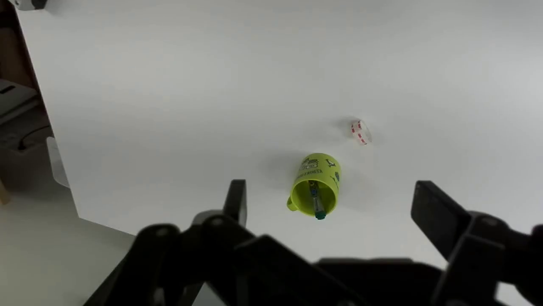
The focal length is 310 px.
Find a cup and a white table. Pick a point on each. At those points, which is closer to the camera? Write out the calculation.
Cup: at (319, 172), depth ~ 55.9 cm
White table: at (183, 128), depth ~ 68.1 cm
Compare the depths: 55.9 < 68.1
Closer to the camera: cup
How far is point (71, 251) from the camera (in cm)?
110.7
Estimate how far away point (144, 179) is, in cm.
79.3
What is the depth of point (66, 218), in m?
1.209
